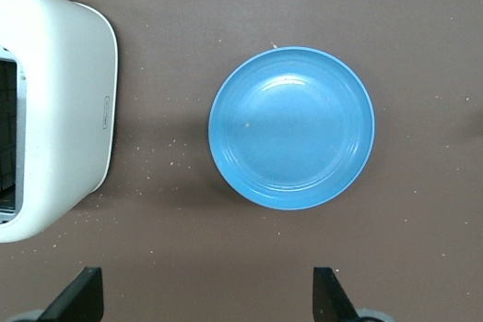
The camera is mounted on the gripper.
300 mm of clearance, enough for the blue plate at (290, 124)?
Yes.

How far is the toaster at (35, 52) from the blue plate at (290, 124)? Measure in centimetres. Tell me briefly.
The toaster at (35, 52) and the blue plate at (290, 124) are 28.6 cm apart.

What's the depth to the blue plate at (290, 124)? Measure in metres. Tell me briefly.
The blue plate at (290, 124) appears at a camera distance of 0.444 m.

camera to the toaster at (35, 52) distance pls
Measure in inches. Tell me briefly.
The toaster at (35, 52) appears at a camera distance of 10.8 in.

